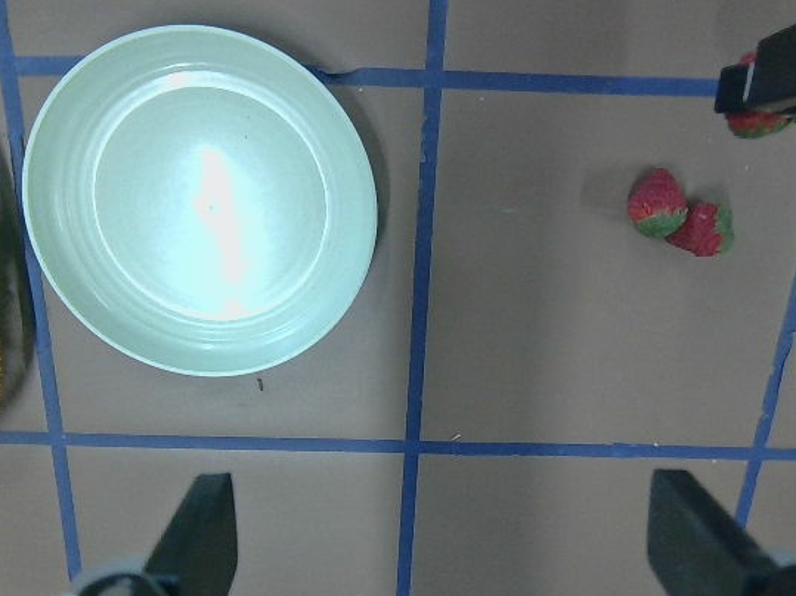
> What's the grasp width for the strawberry seen at column 656, row 201?
1.3 inches.
> Could you tell me the width of the plate?
7.7 inches.
> What depth does the camera see the plate at?
15.8 inches.
> Compute the depth of the strawberry seen at column 656, row 201 in camera coordinates.
15.3 inches.
